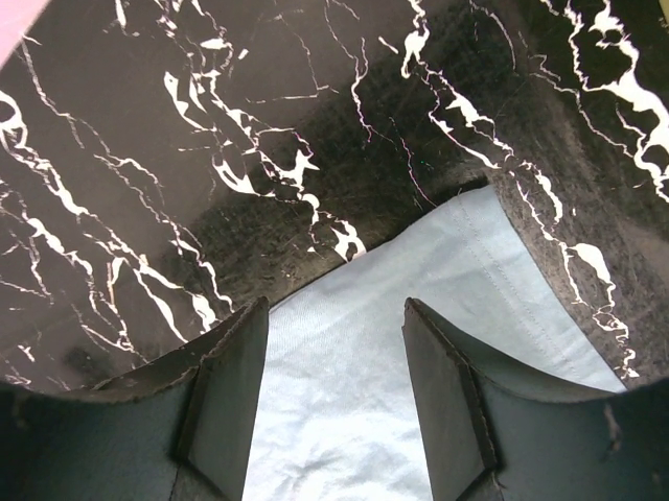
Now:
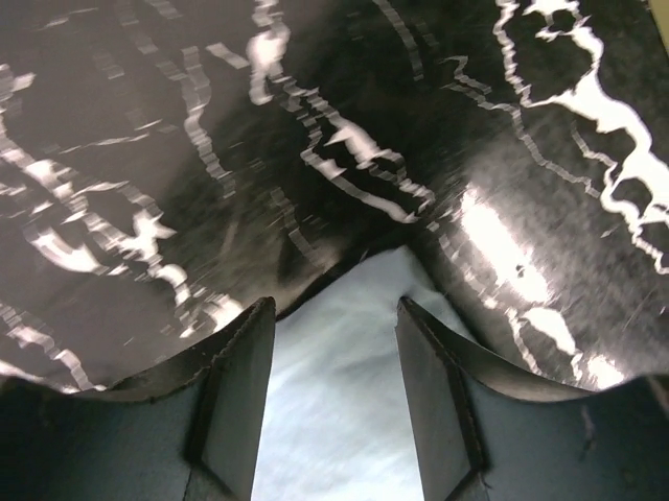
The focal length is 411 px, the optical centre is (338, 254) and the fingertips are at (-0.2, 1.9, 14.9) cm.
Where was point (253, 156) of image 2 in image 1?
[391, 114]
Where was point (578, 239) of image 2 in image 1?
[616, 189]
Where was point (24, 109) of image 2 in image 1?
[233, 73]
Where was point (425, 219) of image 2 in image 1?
[508, 167]
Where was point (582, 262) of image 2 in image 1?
[618, 207]
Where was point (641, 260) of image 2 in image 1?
[662, 208]
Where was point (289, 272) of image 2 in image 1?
[400, 204]
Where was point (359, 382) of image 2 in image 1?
[442, 293]
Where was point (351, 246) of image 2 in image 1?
[450, 184]
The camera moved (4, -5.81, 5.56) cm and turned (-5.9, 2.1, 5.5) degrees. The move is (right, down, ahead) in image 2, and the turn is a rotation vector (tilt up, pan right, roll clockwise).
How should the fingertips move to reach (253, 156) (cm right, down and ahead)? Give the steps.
Match in image 1: (391, 114)
Lens distortion: small
With the camera's turn undone = (391, 114) rotated by (5.9, -2.1, -5.5) degrees = (361, 62)
Disparity in x = 361 − 253 = 108 px
Pixels from centre = 361 − 338 = 23 px
Depth = (focal length × move right − pixels from centre × move ahead) ÷ disparity = (411 × 4 − 23 × 5.56) ÷ 108 = (1644 − 127.88) ÷ 108 = 1516.12 ÷ 108 = 14.0 cm
Right of the camera = (x − centre x) × depth ÷ focal length = (253 − 338) × 14.0 ÷ 411 = -2.9 cm
Down from the camera = (y − centre y) × depth ÷ focal length = (156 − 254) × 14.0 ÷ 411 = -3.3 cm
Offset = (right, down, depth) − fingertips = (-2.9, -3.3, 14.0) − (-0.2, 1.9, 14.9) = (-2.7, -5.2, -0.9) cm
If I closed now, would that point be between the fingertips? no
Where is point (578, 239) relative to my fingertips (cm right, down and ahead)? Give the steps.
Match in image 1: (616, 189)
Lens distortion: small
With the camera's turn undone = (616, 189) rotated by (5.9, -2.1, -5.5) degrees = (592, 121)
Disparity in y = 121 − 239 = -118 px
Pixels from centre = 121 − 254 = -133 px
Depth = (focal length × move down − pixels from centre × move ahead) ÷ disparity = (411 × (-5.81) − (-133) × 5.56) ÷ (-118) = (-2387.91 − (-739.48)) ÷ (-118) = -1648.43 ÷ (-118) = 14.0 cm
Right of the camera = (x − centre x) × depth ÷ focal length = (578 − 338) × 14.0 ÷ 411 = 8.2 cm
Down from the camera = (y − centre y) × depth ÷ focal length = (239 − 254) × 14.0 ÷ 411 = -0.5 cm
Offset = (right, down, depth) − fingertips = (8.2, -0.5, 14.0) − (-0.2, 1.9, 14.9) = (8.4, -2.4, -0.9) cm
If I closed now, would that point be between the fingertips? no
